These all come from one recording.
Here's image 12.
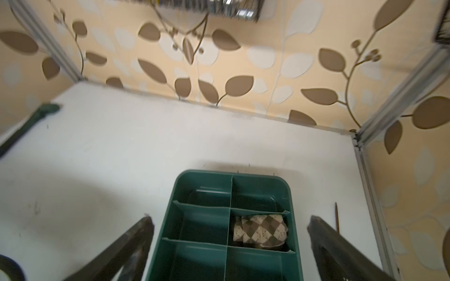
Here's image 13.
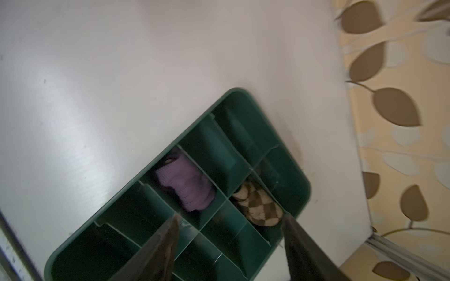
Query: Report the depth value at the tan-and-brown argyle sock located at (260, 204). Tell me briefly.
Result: About 27.3 cm from the camera.
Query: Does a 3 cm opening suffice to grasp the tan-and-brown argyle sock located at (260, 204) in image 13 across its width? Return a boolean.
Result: False
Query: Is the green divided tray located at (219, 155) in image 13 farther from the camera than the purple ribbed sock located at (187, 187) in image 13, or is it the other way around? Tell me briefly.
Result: The green divided tray is the farther one.
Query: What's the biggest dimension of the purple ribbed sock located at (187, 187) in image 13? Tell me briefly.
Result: Around 9.7 cm, longest side.
